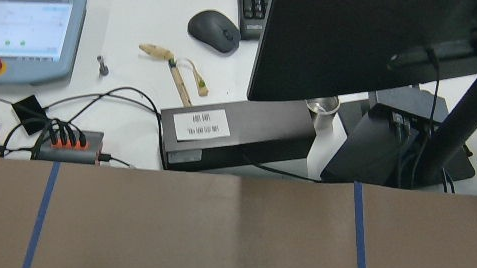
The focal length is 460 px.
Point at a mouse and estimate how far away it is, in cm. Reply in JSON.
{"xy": [210, 26], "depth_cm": 84.4}
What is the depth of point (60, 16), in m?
0.855
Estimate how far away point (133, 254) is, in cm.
55.8
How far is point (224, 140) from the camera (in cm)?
68.0
